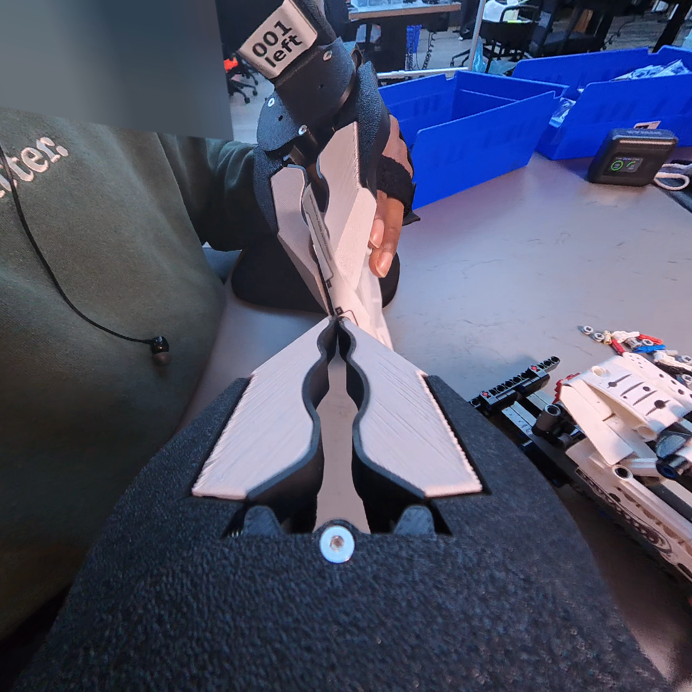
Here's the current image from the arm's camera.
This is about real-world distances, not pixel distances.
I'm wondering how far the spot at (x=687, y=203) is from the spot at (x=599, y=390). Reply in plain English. Roughly 18.3in.
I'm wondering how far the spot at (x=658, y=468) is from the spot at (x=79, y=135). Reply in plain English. Roughly 14.3in.
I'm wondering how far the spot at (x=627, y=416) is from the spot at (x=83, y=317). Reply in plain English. Roughly 11.8in.
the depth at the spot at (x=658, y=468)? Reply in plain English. The camera is 5.0in from the spot at (x=658, y=468).
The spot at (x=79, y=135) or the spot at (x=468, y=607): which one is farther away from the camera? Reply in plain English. The spot at (x=79, y=135), by depth.
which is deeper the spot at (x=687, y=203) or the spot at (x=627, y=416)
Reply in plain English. The spot at (x=687, y=203) is deeper.
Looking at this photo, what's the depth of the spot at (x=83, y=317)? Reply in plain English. About 7.0in.
